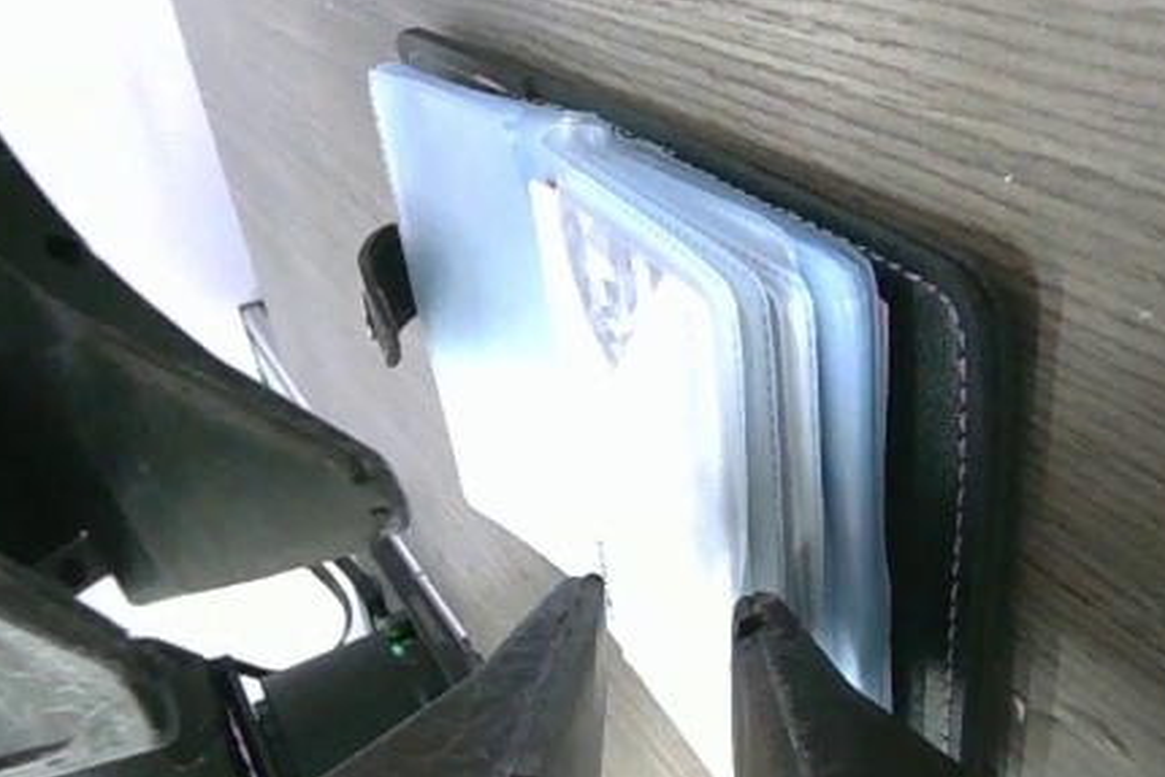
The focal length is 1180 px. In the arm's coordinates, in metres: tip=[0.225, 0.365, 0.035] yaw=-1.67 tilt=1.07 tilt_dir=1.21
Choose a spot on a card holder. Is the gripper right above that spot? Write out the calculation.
Card holder: pixel (952, 374)
Going straight down, the gripper lands at: (817, 550)
Offset right in the picture ~ 0.027 m
Offset up in the picture ~ 0.045 m
Picture right, in the arm's axes = (cos(yaw), sin(yaw)) = (cos(-1.67), sin(-1.67)) = (-0.099, -0.995)
Picture up, in the arm's axes = (-sin(yaw), cos(yaw)) = (0.995, -0.099)
Move = offset right * picture right + offset up * picture up = 0.027 * (-0.099, -0.995) + 0.045 * (0.995, -0.099) = (0.042, -0.031) m
New position = tip + move = (0.225, 0.365) + (0.042, -0.031) = (0.267, 0.334) m
Length of the move = sqrt(0.042**2 + (-0.031)**2) = 0.052 m
Lined up (within 0.02 m)? 0.052 >= 0.02, so no
